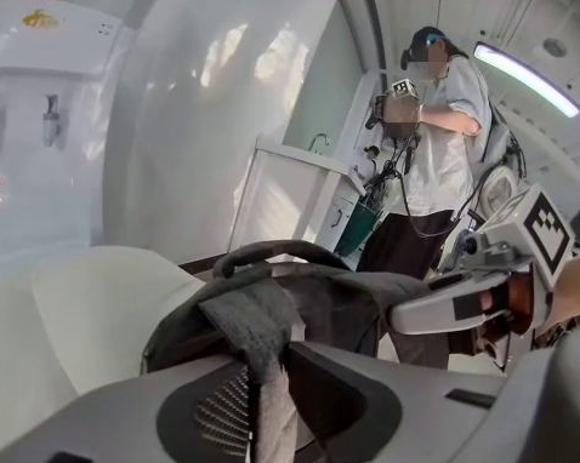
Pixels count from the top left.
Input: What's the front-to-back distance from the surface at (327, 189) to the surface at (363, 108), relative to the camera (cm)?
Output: 160.0 centimeters
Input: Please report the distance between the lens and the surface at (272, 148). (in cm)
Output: 89.7 centimeters
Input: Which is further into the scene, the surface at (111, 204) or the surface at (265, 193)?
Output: the surface at (265, 193)
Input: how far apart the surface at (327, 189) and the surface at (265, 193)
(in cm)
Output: 31.7 centimeters
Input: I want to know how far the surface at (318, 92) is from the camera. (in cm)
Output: 143.0 centimeters
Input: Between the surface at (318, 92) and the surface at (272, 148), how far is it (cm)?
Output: 101.0 centimeters
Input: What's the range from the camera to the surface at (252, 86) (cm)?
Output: 74.4 centimeters
